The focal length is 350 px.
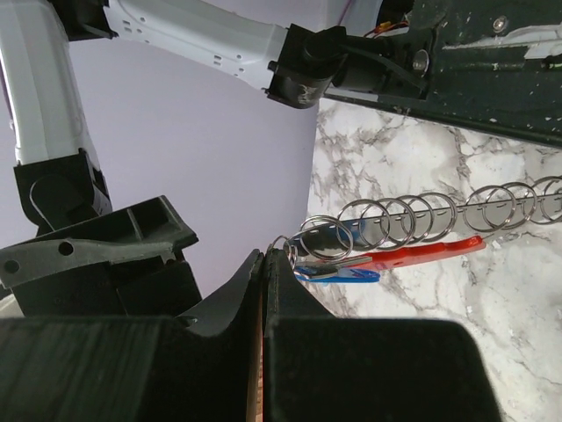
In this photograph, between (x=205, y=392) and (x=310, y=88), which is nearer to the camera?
(x=205, y=392)

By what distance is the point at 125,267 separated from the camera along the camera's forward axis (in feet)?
0.726

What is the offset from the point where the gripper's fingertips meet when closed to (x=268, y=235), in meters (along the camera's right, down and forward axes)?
(-0.031, 0.028, 0.680)

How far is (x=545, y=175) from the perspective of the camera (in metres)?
0.244

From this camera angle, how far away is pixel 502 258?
278 mm

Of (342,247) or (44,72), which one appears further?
(44,72)

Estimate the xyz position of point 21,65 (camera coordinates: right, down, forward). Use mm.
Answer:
(-235, -134, 305)

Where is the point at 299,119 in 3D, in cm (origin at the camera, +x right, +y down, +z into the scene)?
(3.1, -20.7, 74.1)

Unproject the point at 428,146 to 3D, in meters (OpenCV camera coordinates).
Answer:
(0.155, -0.074, 0.368)

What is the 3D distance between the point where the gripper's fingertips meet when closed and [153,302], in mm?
118

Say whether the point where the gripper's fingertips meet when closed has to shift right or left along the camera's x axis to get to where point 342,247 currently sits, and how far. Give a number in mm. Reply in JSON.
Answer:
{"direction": "right", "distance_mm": 34}

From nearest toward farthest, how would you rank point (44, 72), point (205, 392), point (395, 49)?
point (205, 392), point (44, 72), point (395, 49)

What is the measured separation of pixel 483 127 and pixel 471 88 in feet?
0.134

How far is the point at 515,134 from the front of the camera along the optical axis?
26.8 cm

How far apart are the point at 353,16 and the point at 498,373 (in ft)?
1.704

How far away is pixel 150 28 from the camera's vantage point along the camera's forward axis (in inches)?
14.55

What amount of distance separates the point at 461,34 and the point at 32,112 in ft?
1.300

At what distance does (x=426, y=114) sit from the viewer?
371 mm

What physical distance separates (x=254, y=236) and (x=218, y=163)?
0.197 metres

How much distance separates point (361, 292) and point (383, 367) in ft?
1.650

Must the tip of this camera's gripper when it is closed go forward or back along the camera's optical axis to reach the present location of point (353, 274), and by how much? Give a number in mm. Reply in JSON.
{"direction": "forward", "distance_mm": 20}

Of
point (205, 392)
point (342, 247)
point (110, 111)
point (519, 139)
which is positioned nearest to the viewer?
point (205, 392)

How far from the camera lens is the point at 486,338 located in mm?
292

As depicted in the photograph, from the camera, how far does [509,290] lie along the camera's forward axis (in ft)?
0.891

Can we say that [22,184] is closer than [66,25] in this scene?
Yes

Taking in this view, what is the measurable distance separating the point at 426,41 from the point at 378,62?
59 mm

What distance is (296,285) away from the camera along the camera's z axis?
102 mm
